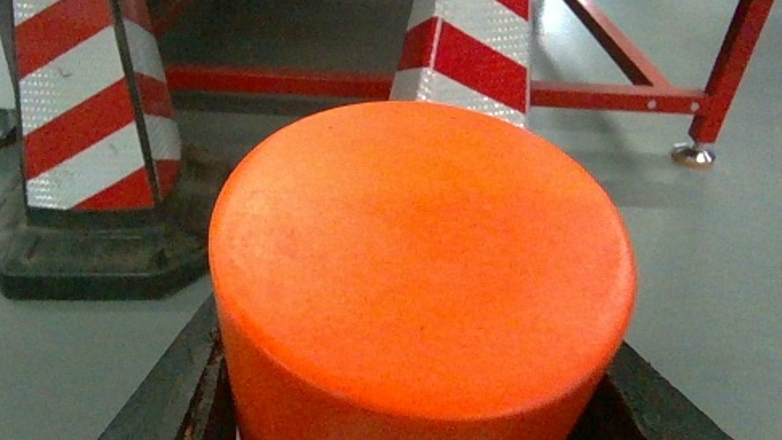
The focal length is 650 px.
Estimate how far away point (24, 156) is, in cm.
87.4
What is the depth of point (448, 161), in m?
0.072
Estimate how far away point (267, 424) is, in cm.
7.0
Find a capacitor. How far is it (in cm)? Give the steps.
Location: (424, 254)
Edge pixels: (219, 321), (630, 321)
Apparent size = 630 − 219 = 411 px
True size ≈ 4.1 cm
Distance = focal length × true size / apparent size = 650 × 4.1 / 411 = 6.5 cm
